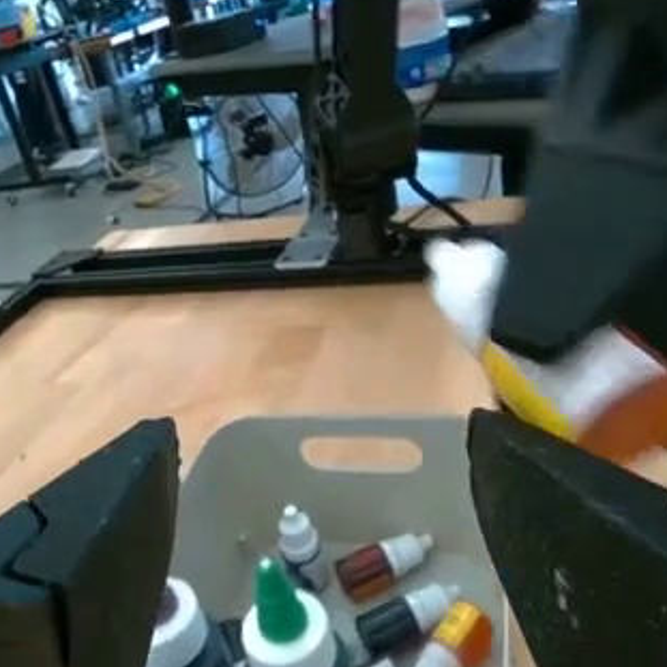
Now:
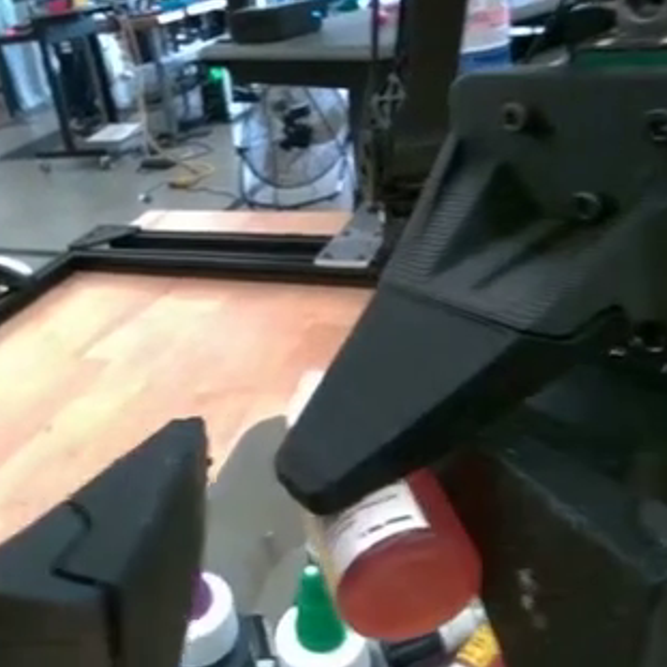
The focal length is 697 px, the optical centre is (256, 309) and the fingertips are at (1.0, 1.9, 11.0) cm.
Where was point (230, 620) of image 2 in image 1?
[197, 624]
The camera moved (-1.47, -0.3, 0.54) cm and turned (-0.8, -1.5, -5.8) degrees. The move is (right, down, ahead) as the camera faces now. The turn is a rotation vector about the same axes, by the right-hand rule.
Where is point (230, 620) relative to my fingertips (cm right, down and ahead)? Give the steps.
Match in image 1: (197, 624)
Lens distortion: small
With the camera's turn undone = (197, 624) rotated by (0.8, 1.5, 5.8) degrees = (185, 605)
Shift in x = 185 - 230 = -45 px
Pixels from centre = 185 - 256 = -71 px
Depth = (focal length * move right - pixels from centre * move ahead) / shift = (697 * (-1.47) - (-71) * 0.54) / (-45) = (-1024.59 - (-38.34)) / (-45) = -986.25 / (-45) = 21.9 cm
Right of the camera = (x - centre x) * depth / focal length = (230 - 256) * 21.9 / 697 = -0.8 cm
Down from the camera = (y - centre y) * depth / focal length = (620 - 309) * 21.9 / 697 = 9.8 cm
Offset = (right, down, depth) - fingertips = (-0.8, 9.8, 21.9) - (1.0, 1.9, 11.0) = (-1.8, 7.9, 10.9) cm
Would the fingertips close on that exact spot? no
